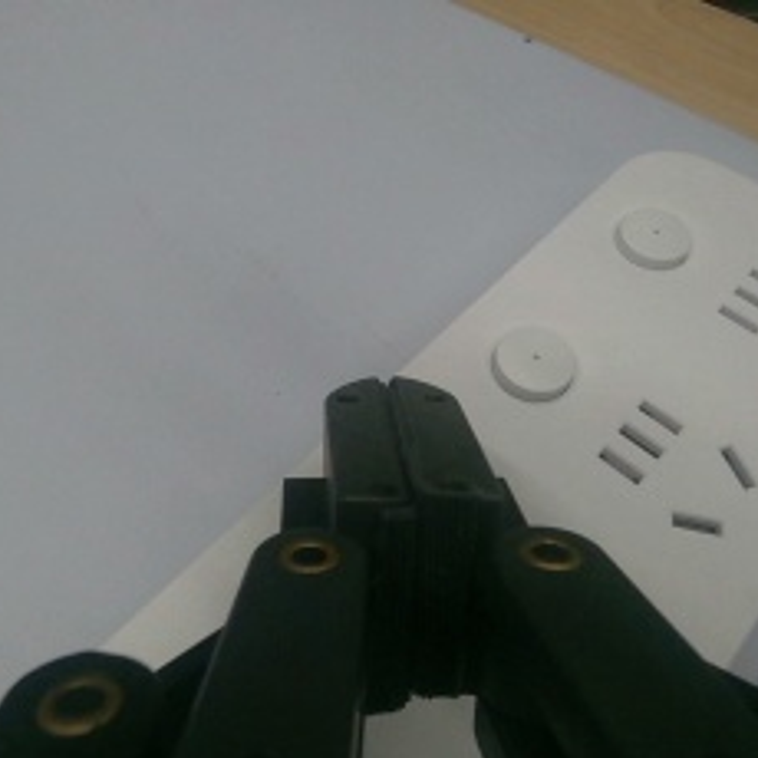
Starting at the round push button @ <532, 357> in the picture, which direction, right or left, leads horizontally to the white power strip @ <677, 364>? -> right
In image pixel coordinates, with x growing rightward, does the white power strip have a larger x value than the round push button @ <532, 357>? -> yes
